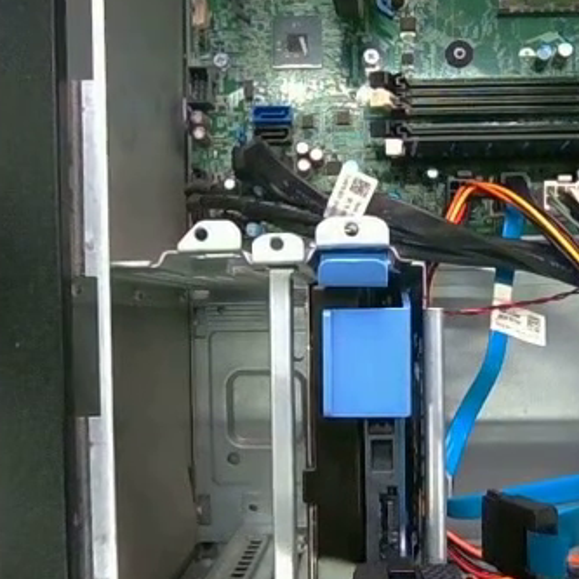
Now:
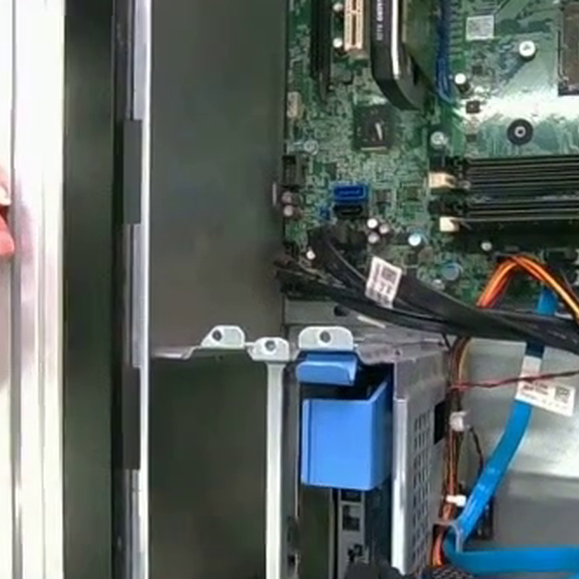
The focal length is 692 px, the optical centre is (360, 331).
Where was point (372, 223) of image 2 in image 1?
[303, 148]
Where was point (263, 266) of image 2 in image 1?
[172, 196]
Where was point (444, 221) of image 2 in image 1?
[390, 143]
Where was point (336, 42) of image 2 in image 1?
out of view
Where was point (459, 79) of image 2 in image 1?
out of view
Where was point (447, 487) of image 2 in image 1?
hidden
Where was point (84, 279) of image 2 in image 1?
[12, 153]
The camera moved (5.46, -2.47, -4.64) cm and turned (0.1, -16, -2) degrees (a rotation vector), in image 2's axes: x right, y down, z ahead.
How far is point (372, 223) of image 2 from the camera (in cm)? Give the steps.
In image 1: (303, 148)
Lens distortion: small
Without the rotation = (303, 148) rotated by (-0.1, 16, 2) degrees = (505, 148)
Shift in x = 505 - 372 = 133 px
Pixels from centre = 505 - 360 = 145 px
Depth = (focal length × move right - pixels from centre × move ahead) / shift = (692 × 5.46 - 145 × (-4.64)) / 133 = (3778.32 - (-672.8)) / 133 = 4451.12 / 133 = 33.5 cm
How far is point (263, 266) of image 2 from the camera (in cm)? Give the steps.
In image 1: (172, 196)
Lens distortion: small
Without the rotation = (172, 196) rotated by (-0.1, 16, 2) degrees = (374, 199)
Shift in x = 374 - 263 = 111 px
Pixels from centre = 374 - 360 = 14 px
Depth = (focal length × move right - pixels from centre × move ahead) / shift = (692 × 5.46 - 14 × (-4.64)) / 111 = (3778.32 - (-64.96)) / 111 = 3843.28 / 111 = 34.6 cm
